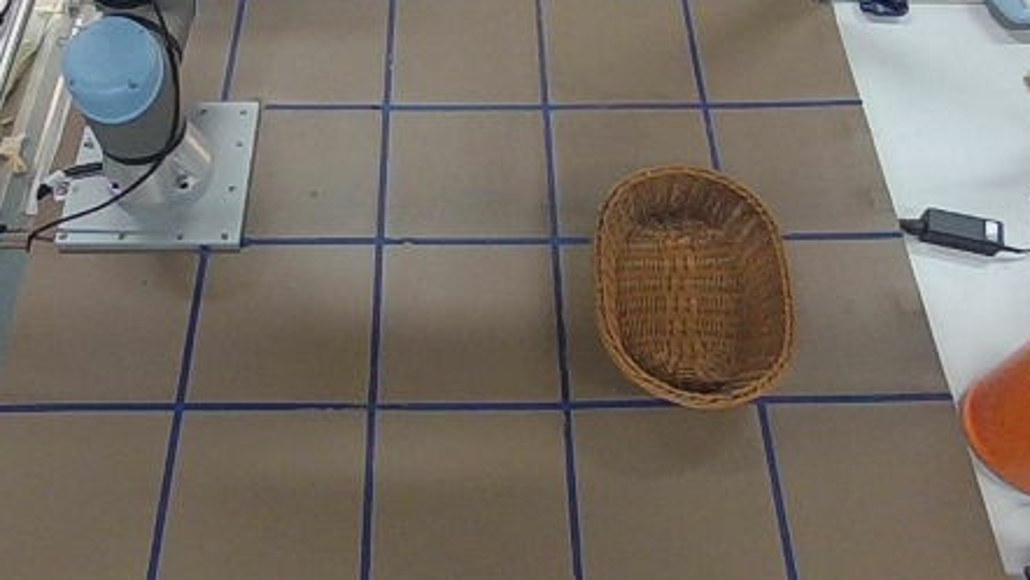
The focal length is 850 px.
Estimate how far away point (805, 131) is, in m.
1.270
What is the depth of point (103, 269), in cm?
116.1
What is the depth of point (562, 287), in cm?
114.5
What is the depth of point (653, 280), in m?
1.129
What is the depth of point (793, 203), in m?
1.213
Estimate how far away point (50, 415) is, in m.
1.059
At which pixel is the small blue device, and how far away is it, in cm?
(877, 1), 149.7 cm
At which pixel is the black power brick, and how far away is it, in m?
(933, 224), 1.265 m
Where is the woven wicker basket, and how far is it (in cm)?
(693, 264), 114.1 cm
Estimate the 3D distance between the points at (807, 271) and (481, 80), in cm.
55.8
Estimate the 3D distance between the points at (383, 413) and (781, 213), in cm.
62.1
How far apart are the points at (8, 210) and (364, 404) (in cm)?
156.3
